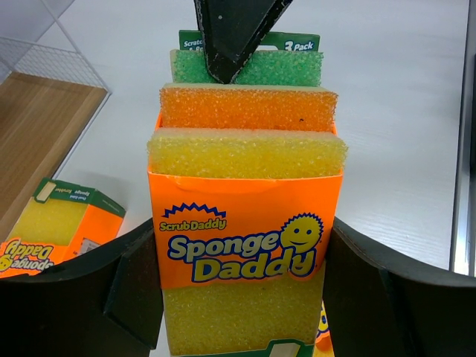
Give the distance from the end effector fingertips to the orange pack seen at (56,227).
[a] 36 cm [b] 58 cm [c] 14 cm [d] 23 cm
d
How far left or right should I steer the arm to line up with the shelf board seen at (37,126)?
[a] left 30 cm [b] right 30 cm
a
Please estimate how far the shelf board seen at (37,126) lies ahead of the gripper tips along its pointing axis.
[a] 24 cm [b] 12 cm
a
